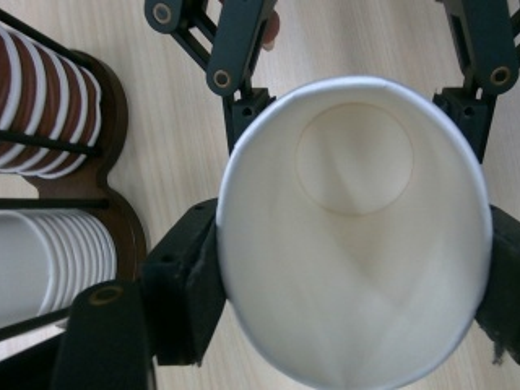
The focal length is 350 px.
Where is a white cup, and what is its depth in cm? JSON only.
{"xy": [353, 218], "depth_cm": 12.9}
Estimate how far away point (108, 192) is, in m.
0.249
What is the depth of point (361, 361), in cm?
8.5
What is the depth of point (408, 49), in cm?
20.9
